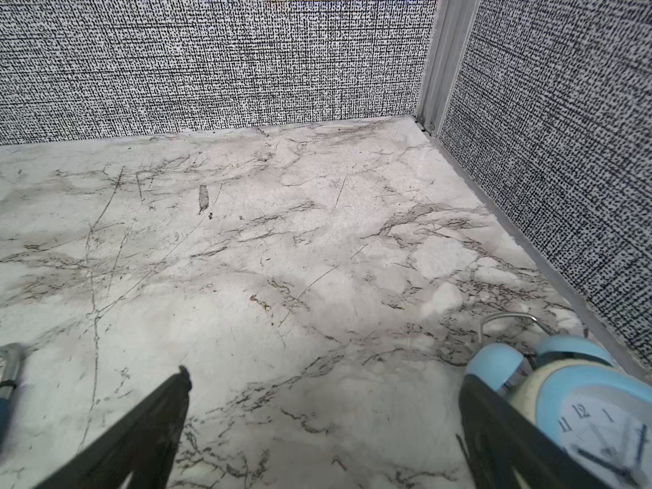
I need to know: is the surface at (558, 68) nearer the camera than the surface at (87, 82) is?
(A) No
(B) Yes
Answer:
(B) Yes
Which one is closer to the lens, the surface at (621, 465) or the surface at (500, 107), in this image?
(A) the surface at (621, 465)
(B) the surface at (500, 107)
Answer:
(A) the surface at (621, 465)
Which is the more distant of the surface at (461, 343) and the surface at (29, 238)?
(A) the surface at (29, 238)
(B) the surface at (461, 343)
Answer:
(A) the surface at (29, 238)
